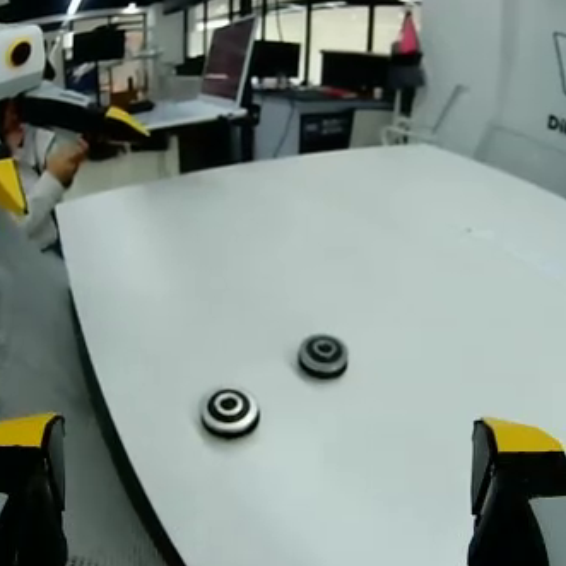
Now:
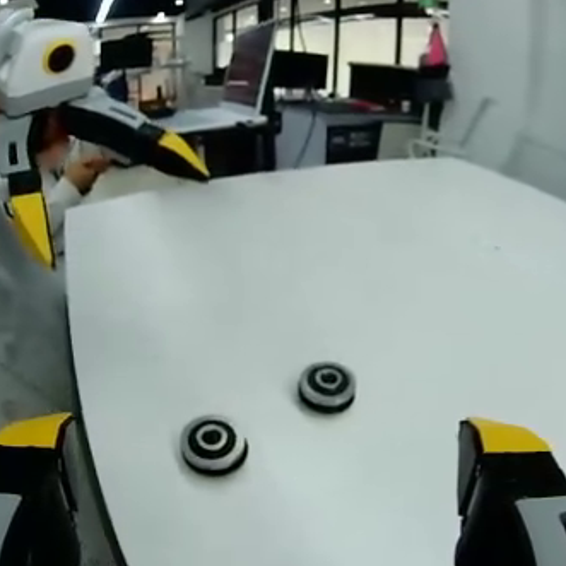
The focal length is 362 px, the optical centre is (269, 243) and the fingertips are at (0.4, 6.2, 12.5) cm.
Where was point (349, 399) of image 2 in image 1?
[343, 365]
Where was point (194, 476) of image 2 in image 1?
[213, 440]
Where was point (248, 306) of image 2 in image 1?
[245, 288]
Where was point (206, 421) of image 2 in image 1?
[222, 390]
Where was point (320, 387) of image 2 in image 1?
[318, 356]
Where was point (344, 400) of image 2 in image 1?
[339, 367]
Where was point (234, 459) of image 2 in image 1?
[249, 423]
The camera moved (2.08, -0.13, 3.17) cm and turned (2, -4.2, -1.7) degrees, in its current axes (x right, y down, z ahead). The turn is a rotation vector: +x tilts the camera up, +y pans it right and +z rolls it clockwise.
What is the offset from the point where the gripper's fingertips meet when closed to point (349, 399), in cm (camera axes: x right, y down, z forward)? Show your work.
Match in image 1: (343, 365)
Lens distortion: too large to triangulate
Depth by eye ≈ 24.0 cm
Right of the camera ≈ 5.8 cm
Down from the camera ≈ 11.3 cm
From the fingertips = (right, down, depth) - fingertips = (5.8, 11.3, 24.0) - (0.4, 6.2, 12.5) = (5.4, 5.1, 11.5) cm
Between the fingers? no
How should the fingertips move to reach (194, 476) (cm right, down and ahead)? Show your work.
Match in image 1: (213, 440)
Lens distortion: too large to triangulate
Depth by eye ≈ 19.3 cm
Right of the camera ≈ -4.8 cm
Down from the camera ≈ 14.9 cm
From the fingertips = (right, down, depth) - fingertips = (-4.8, 14.9, 19.3) - (0.4, 6.2, 12.5) = (-5.2, 8.7, 6.8) cm
Between the fingers? no
